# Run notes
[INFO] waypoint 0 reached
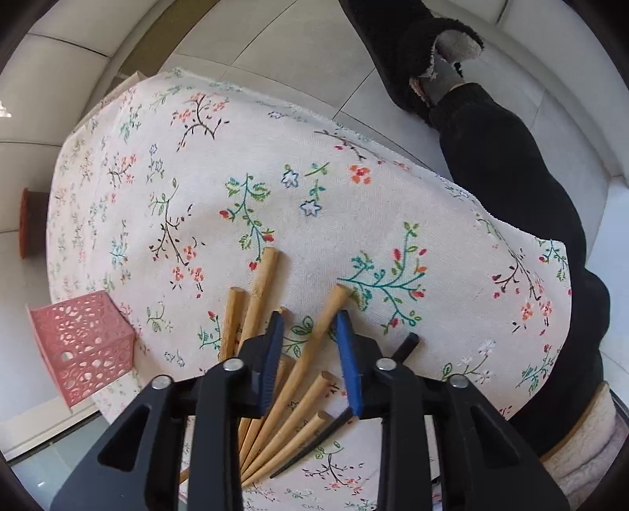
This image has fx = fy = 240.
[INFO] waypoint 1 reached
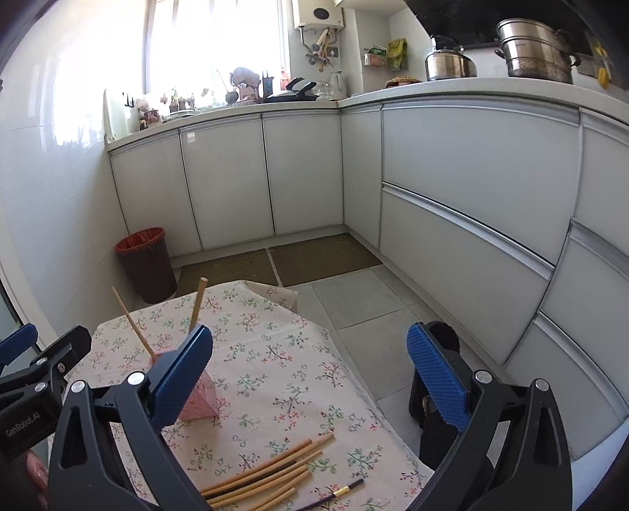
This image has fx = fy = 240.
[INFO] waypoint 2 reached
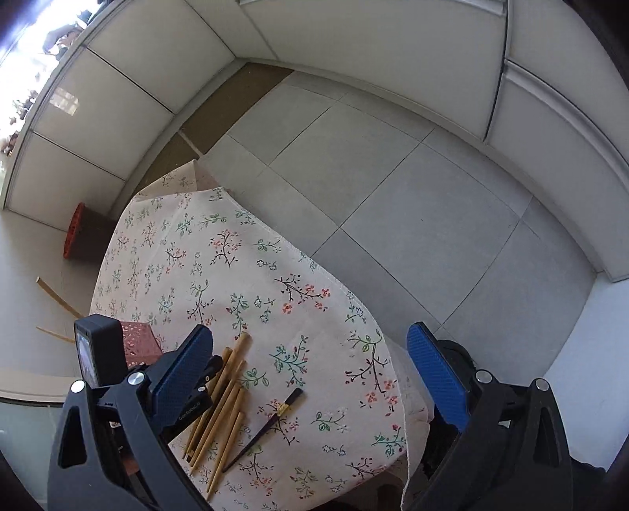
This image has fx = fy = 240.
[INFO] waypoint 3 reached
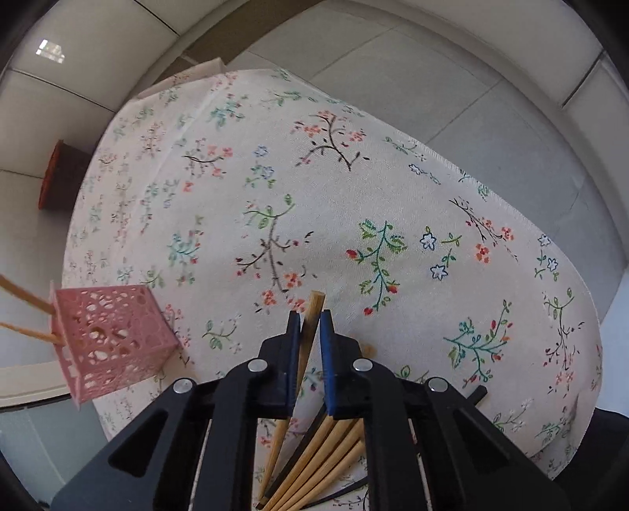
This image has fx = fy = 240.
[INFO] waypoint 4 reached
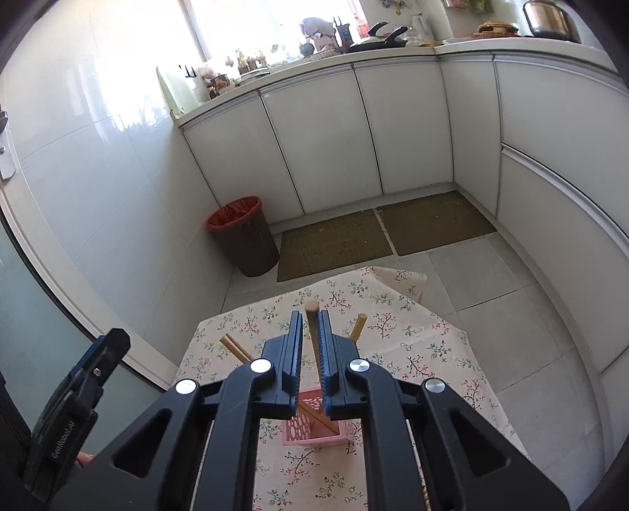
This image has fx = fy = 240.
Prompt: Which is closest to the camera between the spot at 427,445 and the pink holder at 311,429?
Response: spot at 427,445

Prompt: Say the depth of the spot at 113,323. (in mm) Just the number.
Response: 365

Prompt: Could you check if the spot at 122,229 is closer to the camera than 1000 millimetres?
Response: yep

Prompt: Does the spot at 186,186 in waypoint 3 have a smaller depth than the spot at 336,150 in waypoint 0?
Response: nope

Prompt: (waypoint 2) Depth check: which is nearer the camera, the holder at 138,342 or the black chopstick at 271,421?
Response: black chopstick

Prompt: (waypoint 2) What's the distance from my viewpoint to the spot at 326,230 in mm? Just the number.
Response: 540

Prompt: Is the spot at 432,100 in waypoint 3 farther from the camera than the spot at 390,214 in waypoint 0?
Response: yep

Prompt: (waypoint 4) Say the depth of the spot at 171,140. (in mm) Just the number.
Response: 820

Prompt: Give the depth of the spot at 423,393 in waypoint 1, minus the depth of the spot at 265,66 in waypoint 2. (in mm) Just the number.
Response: -362

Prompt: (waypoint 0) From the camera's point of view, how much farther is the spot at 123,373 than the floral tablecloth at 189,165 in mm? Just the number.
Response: 42

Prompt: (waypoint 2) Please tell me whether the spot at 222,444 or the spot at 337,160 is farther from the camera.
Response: spot at 337,160

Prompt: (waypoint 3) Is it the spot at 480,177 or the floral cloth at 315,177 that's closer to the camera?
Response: floral cloth at 315,177

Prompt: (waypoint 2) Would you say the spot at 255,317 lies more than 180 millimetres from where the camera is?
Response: yep

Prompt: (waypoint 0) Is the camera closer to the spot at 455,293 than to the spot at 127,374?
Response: yep

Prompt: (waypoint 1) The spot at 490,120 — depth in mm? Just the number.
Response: 374

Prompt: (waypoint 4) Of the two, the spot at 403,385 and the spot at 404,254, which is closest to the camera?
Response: spot at 403,385

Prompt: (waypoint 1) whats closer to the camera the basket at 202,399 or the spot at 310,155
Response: basket at 202,399

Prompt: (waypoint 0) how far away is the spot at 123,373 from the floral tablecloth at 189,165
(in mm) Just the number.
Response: 224

